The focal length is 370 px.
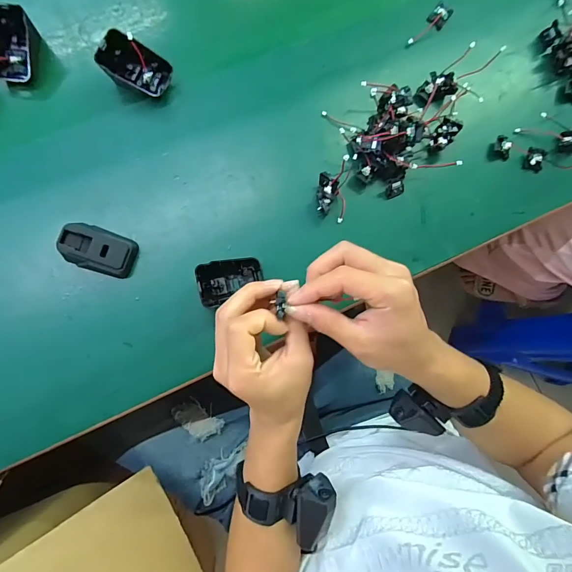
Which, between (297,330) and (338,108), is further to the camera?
(338,108)

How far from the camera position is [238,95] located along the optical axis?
0.404 metres

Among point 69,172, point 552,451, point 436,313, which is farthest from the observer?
point 436,313

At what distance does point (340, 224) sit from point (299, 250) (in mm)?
55

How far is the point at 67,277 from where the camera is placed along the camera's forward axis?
1.229ft

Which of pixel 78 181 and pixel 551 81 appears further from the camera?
pixel 551 81

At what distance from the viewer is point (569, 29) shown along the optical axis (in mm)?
429

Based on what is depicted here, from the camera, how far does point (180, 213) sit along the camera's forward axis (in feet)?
1.286

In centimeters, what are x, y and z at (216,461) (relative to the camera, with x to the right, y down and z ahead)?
(-9.0, 22.8, 47.7)

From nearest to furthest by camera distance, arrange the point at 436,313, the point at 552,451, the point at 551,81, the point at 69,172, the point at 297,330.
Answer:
1. the point at 297,330
2. the point at 552,451
3. the point at 69,172
4. the point at 551,81
5. the point at 436,313

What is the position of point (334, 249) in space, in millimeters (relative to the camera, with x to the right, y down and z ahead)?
(38, -28, 282)

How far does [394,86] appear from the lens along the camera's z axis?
16.21 inches

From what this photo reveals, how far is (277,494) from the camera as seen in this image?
1.126 feet

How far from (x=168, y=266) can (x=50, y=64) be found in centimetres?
26.3

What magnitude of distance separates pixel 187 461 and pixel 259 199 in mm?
342

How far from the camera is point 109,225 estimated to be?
0.386 m

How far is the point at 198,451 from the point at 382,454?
0.762 ft

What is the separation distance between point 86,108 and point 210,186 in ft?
0.524

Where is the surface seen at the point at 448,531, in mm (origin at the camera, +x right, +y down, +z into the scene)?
(126, 190, 284)

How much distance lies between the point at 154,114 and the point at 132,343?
248 millimetres

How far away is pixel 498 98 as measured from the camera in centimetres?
43.8

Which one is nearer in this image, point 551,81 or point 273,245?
point 273,245

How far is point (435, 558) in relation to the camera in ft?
0.868
